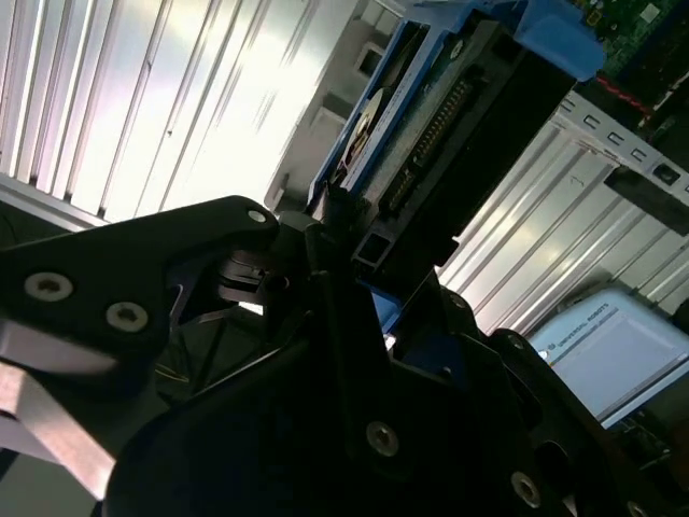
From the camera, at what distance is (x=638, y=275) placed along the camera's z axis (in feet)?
1.786

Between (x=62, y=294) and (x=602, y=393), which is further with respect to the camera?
(x=602, y=393)

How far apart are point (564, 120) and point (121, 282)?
0.292 m

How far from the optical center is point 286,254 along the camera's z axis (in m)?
0.110

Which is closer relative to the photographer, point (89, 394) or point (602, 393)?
point (89, 394)

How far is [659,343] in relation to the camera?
1.853 feet

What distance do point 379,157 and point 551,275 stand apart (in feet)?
1.599

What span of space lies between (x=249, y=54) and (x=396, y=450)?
0.434 meters

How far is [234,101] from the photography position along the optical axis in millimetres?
443

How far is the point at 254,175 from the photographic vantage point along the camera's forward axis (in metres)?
0.483

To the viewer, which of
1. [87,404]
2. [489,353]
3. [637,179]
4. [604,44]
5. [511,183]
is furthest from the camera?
[511,183]

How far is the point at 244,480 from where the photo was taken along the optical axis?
2.28 inches

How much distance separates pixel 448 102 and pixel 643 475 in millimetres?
90

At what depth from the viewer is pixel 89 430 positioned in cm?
6.1

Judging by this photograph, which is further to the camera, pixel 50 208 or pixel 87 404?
pixel 50 208

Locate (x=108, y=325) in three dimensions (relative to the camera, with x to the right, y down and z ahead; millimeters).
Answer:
(-36, 11, 65)

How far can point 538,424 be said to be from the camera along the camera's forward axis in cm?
9.6

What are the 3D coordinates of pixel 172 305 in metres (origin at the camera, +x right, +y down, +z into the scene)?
(-0.035, 0.010, 0.089)

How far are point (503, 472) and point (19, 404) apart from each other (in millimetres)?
78

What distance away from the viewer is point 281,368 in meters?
0.077

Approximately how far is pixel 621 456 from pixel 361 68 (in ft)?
1.207

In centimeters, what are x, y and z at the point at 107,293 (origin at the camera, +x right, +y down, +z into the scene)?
(-3.9, 0.6, 7.0)

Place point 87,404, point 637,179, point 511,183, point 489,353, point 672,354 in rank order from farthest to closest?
point 672,354, point 511,183, point 637,179, point 489,353, point 87,404
